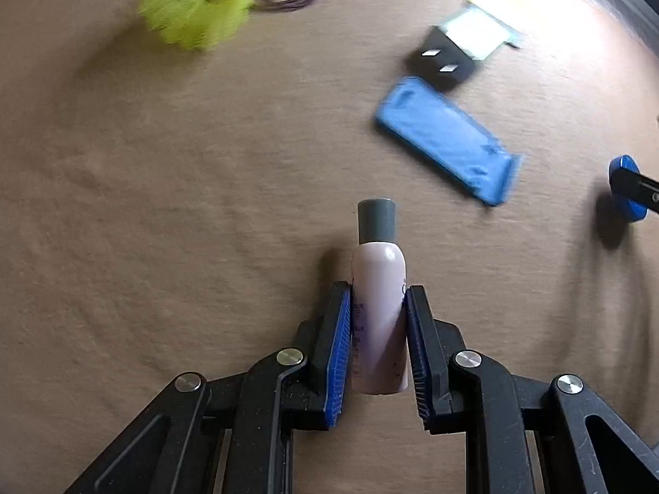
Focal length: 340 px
**width of the pink bottle?**
1.8 centimetres

**How far from the camera would you say the tan mat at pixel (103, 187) is?**
11.2 centimetres

**In this picture, how far from the camera is the pink bottle?**
10.9 centimetres

